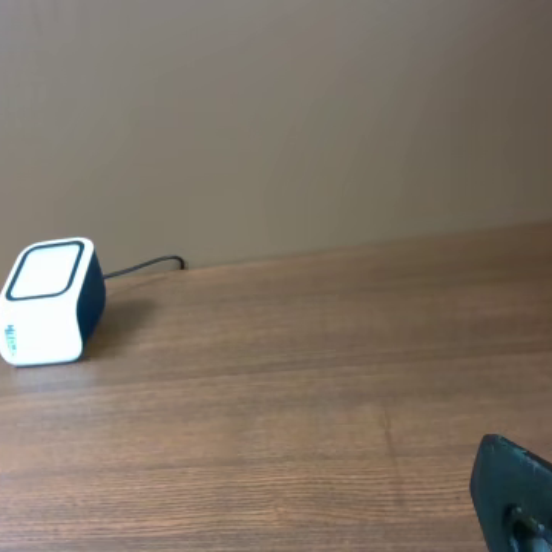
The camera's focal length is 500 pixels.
> what's the forward distance to the scanner from the fingertips along the approach axis
Answer in mm. No need to be exact.
354
> Looking at the image, is the scanner situated on the gripper's left or right?
left
